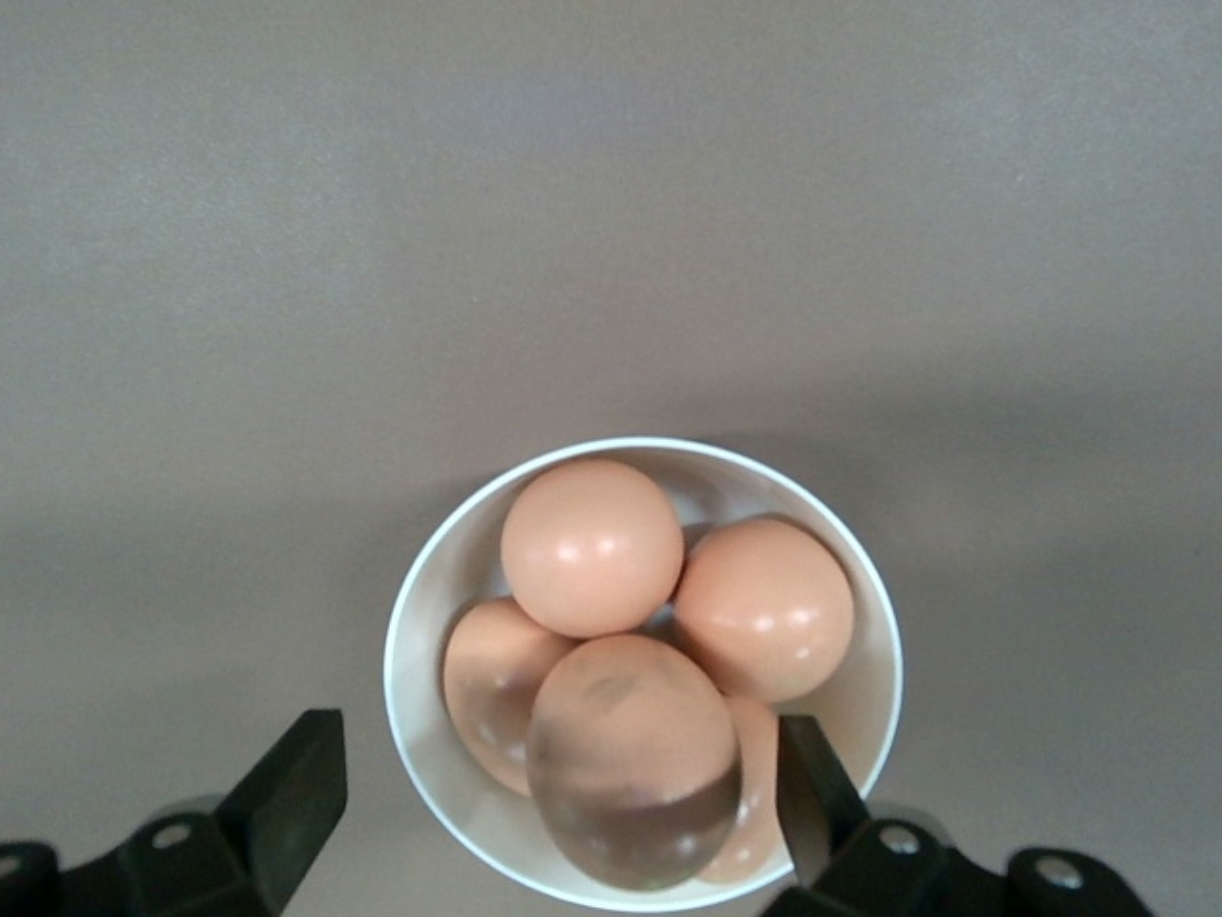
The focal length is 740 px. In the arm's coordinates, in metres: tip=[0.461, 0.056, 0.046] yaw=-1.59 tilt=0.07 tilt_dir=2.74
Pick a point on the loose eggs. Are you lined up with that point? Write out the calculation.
Loose eggs: at (623, 658)
Going straight down, the gripper lands at: (566, 730)
Error right in the picture: about 0.013 m
Error up in the picture: about 0.021 m
Picture right, in the arm's axes = (cos(yaw), sin(yaw)) = (cos(-1.59), sin(-1.59)) = (-0.019, -1.000)
Picture up, in the arm's axes = (-sin(yaw), cos(yaw)) = (1.000, -0.019)
Move = error right * picture right + error up * picture up = 0.013 * (-0.019, -1.000) + 0.021 * (1.000, -0.019) = (0.021, -0.013) m
Goal = tip + move = (0.461, 0.056) + (0.021, -0.013) = (0.482, 0.043) m
Length of the move = sqrt(0.021^2 + (-0.013)^2) = 0.025 m
Lined up (within 0.02 m)? 0.025 >= 0.02, so no
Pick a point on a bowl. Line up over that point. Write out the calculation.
Bowl: at (426, 650)
Going straight down, the gripper lands at: (566, 730)
Error right in the picture: about -0.036 m
Error up in the picture: about 0.009 m
Picture right, in the arm's axes = (cos(yaw), sin(yaw)) = (cos(-1.59), sin(-1.59)) = (-0.019, -1.000)
Picture up, in the arm's axes = (-sin(yaw), cos(yaw)) = (1.000, -0.019)
Move = error right * picture right + error up * picture up = -0.036 * (-0.019, -1.000) + 0.009 * (1.000, -0.019) = (0.010, 0.036) m
Goal = tip + move = (0.461, 0.056) + (0.010, 0.036) = (0.471, 0.092) m
Length of the move = sqrt(0.010^2 + 0.036^2) = 0.037 m
Lined up before the move (within 0.02 m)? 0.037 >= 0.02, so no
